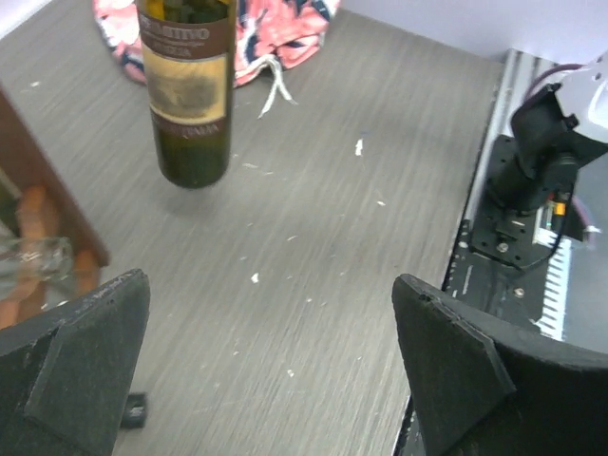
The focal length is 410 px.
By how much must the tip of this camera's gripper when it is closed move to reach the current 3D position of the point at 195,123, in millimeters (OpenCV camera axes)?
(-78, -106, 189)

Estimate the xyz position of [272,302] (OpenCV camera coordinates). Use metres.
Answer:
(-0.035, 0.079, 0.436)

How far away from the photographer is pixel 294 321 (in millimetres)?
429

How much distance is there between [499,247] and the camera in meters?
0.49

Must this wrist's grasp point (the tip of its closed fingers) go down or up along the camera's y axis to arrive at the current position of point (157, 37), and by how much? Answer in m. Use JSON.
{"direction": "up", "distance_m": 0.154}

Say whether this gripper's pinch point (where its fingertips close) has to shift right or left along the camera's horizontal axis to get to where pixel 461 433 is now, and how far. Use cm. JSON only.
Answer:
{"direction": "right", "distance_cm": 4.9}

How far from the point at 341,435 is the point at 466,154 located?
0.40 m

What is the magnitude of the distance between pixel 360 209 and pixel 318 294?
124mm

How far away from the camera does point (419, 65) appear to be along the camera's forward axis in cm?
66.0

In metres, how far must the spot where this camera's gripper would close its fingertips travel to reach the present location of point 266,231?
0.33

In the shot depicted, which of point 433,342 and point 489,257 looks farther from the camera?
point 489,257

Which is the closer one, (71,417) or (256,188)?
(71,417)

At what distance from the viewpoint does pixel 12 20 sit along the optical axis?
0.60 m

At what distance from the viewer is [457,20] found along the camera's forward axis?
0.68m

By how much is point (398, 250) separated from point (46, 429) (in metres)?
0.44

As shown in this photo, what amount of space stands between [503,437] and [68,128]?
0.58 metres

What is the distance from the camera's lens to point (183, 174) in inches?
14.98

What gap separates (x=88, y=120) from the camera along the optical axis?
20.66 inches

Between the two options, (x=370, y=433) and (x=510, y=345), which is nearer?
(x=510, y=345)

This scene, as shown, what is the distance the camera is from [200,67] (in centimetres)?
30.1

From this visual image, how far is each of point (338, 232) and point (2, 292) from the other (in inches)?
13.19

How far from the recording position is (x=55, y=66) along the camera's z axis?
56.4 cm

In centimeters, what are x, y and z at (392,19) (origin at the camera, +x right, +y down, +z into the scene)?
(14.9, -35.3, 70.4)

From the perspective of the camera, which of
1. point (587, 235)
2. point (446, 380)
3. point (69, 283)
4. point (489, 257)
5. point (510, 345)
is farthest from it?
point (587, 235)

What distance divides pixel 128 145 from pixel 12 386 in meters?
0.49

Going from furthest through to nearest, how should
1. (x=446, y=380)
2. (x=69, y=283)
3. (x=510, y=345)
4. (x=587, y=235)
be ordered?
(x=587, y=235) > (x=69, y=283) > (x=446, y=380) > (x=510, y=345)

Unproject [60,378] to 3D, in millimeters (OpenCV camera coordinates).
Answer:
(-52, 32, 84)
